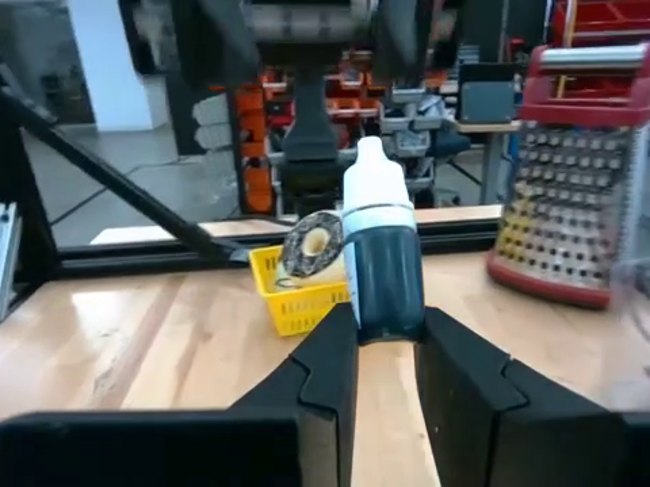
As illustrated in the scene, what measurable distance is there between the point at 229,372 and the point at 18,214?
0.35m

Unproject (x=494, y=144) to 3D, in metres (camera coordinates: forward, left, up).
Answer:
(2.683, -1.058, 0.618)

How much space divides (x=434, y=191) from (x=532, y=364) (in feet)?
6.36

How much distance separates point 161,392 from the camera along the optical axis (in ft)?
1.22

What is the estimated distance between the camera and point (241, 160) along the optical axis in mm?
2539

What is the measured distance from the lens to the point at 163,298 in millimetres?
521

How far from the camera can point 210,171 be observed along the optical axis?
106.69 inches

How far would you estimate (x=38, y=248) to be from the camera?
559 mm

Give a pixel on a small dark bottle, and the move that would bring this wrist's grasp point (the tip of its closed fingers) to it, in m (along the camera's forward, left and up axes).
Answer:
(382, 257), offset (-0.012, 0.002, 0.016)

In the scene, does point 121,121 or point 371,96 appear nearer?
point 371,96

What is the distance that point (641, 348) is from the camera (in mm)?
388

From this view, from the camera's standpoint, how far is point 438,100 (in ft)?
6.75

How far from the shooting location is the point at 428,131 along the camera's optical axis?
210.7 centimetres

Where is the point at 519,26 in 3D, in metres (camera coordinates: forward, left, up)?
(3.690, -1.672, 1.869)

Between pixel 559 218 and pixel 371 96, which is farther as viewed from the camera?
pixel 371 96

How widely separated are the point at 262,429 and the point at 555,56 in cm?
50.0

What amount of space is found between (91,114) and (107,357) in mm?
5073

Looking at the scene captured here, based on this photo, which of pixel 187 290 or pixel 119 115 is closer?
pixel 187 290
